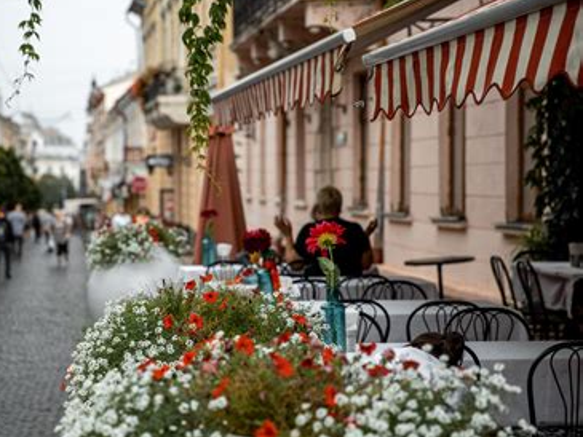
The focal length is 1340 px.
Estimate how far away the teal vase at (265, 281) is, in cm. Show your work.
Opposite edges: (262, 268), (266, 293)
Real size ≈ 18.2 cm
Apparent size = √((266 − 262)² + (293 − 268)²) = 25 px
Distance = focal length × real size / apparent size = 1340 × 18.2 / 25 = 975.5 cm
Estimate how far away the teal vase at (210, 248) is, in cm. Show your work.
Opposite edges: (208, 234), (208, 266)
Real size ≈ 39.9 cm
Apparent size = 266 − 234 = 32 px
Distance = focal length × real size / apparent size = 1340 × 39.9 / 32 = 1670.8 cm
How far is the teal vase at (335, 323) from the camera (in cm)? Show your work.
Opposite edges: (335, 288), (339, 349)
Real size ≈ 33.2 cm
Apparent size = √((339 − 335)² + (349 − 288)²) = 61 px
Distance = focal length × real size / apparent size = 1340 × 33.2 / 61 = 729.3 cm
